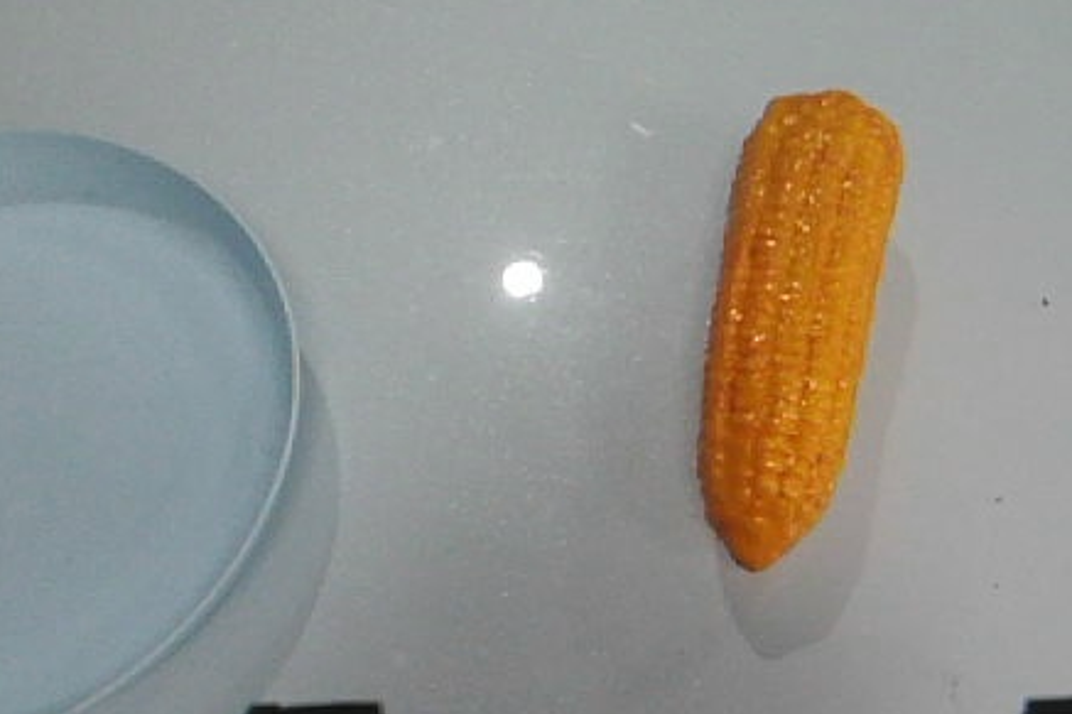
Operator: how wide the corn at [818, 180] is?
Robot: 4.1 cm.
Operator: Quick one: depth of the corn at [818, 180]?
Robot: 32.3 cm.
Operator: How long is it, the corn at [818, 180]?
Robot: 13.4 cm.
